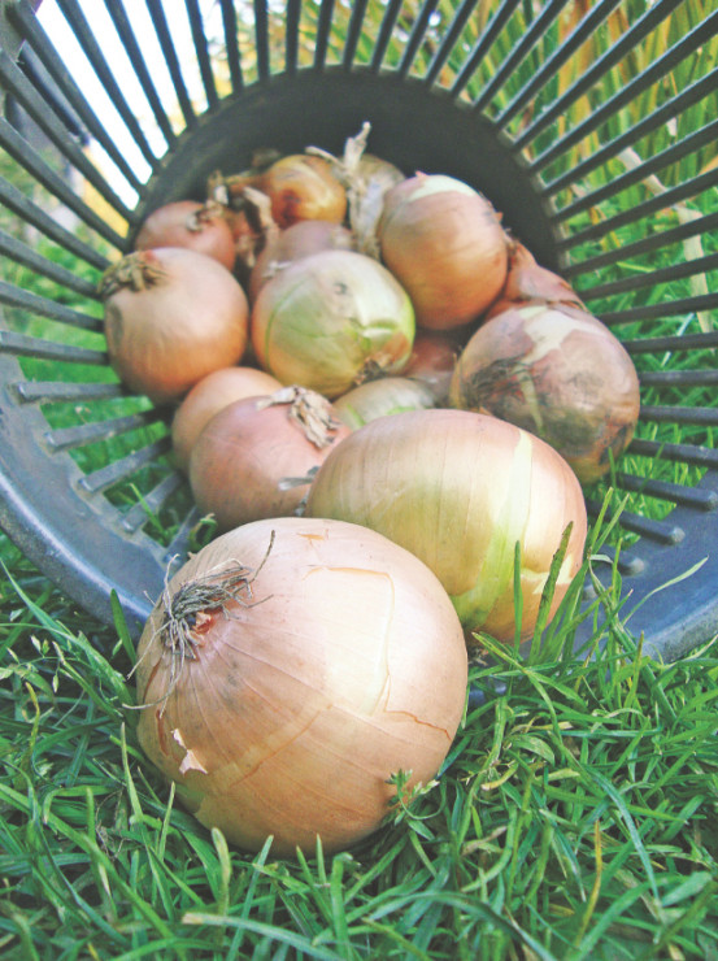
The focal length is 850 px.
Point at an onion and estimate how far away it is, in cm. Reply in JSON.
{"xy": [299, 682], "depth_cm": 22.1}
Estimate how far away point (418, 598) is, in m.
0.24
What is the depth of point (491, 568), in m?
0.27
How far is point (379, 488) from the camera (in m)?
0.27
